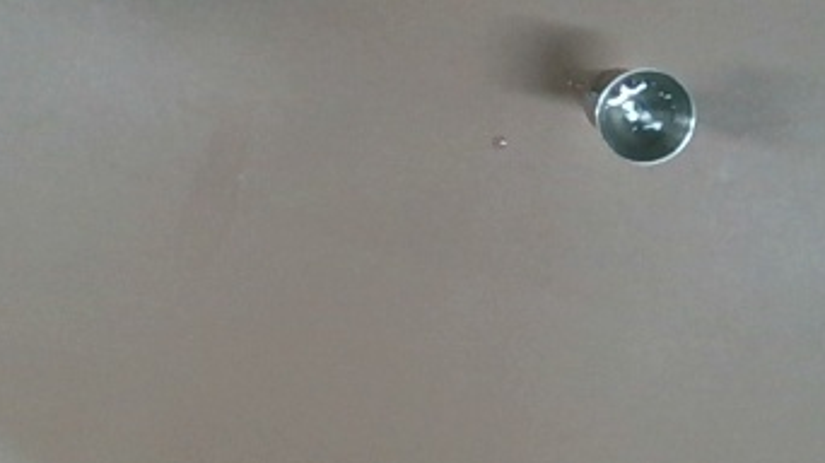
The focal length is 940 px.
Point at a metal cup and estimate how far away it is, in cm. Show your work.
Position in the image: (640, 107)
Endpoints: (589, 116), (693, 116)
Size in the image = 693 - 589 = 104 px
Actual size ~ 5.1 cm
Depth = focal length * actual size / size in the image = 940 * 5.1 / 104 = 46.1 cm
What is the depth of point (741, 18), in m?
0.563
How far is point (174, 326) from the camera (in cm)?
65.7
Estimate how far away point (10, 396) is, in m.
0.688
